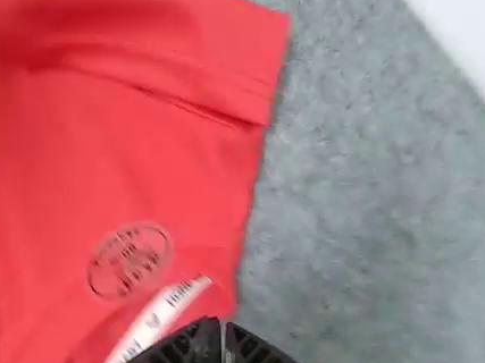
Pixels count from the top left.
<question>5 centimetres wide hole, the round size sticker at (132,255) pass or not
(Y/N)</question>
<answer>Y.</answer>
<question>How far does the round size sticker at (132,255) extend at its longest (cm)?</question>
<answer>Approximately 3.4 centimetres.</answer>
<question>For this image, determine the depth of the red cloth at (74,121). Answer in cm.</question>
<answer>Approximately 19.6 centimetres.</answer>
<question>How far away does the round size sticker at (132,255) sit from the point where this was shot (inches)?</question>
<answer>Approximately 7.7 inches.</answer>
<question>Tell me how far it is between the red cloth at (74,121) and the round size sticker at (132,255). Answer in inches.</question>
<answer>Approximately 2.2 inches.</answer>
